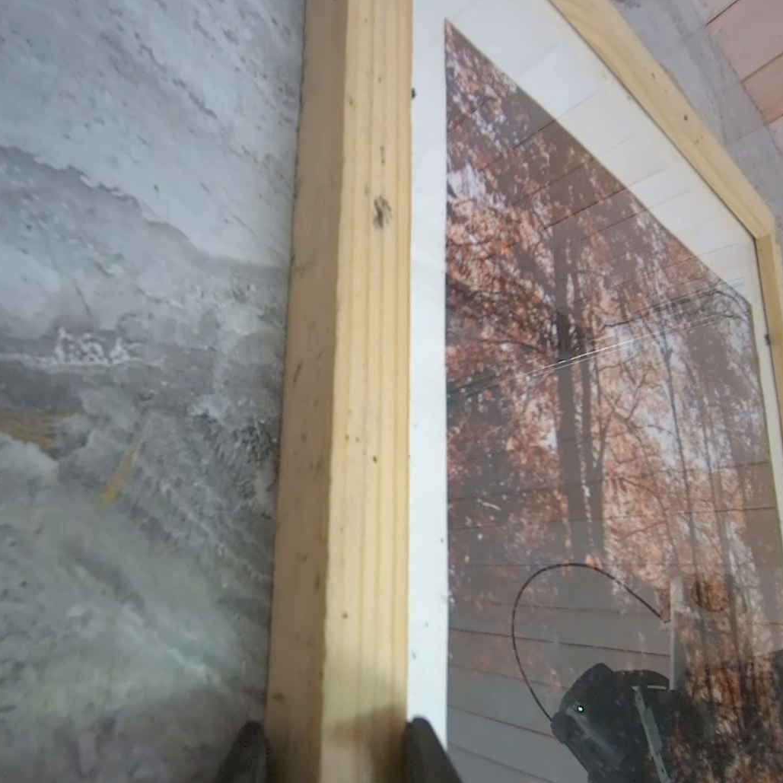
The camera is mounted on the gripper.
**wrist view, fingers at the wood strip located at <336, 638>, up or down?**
up

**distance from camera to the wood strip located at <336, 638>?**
90 mm

